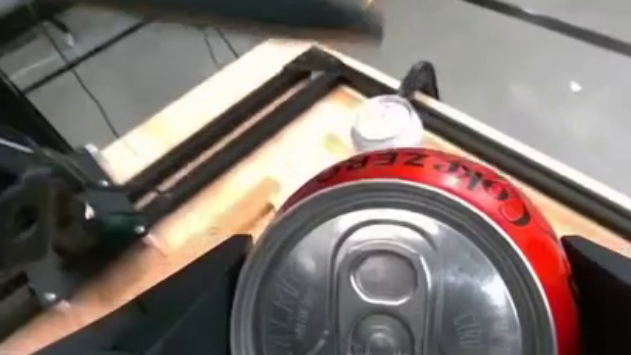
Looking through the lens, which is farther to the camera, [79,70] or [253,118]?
[79,70]

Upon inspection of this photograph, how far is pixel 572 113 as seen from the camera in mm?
1628

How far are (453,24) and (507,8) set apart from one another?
0.809ft

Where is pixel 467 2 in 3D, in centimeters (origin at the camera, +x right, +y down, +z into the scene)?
(69.3, -79.8, 221.0)

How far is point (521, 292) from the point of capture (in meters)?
0.081

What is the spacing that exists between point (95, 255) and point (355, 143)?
0.318 meters

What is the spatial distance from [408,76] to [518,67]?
1.446m

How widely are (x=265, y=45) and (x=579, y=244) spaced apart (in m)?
0.727

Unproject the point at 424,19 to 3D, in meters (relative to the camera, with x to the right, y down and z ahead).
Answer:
(0.491, -0.712, 2.208)

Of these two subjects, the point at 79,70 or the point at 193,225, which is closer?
the point at 193,225

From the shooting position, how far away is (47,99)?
2.541 m

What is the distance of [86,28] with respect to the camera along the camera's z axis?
2.959m

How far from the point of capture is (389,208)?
0.087m

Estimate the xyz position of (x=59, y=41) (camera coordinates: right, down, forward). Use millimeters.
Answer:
(-1406, -759, 2927)

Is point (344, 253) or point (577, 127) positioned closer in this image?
point (344, 253)

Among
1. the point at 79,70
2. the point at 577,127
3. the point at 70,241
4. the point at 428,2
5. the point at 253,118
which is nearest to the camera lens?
the point at 70,241

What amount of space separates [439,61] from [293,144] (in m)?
1.531

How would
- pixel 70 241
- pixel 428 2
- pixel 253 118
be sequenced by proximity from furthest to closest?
1. pixel 428 2
2. pixel 253 118
3. pixel 70 241

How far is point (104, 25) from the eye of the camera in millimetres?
2914

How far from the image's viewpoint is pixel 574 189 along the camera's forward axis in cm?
46.3

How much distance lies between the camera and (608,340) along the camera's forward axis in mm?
82

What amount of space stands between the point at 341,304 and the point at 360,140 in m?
0.360

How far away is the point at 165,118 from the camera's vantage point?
0.729m
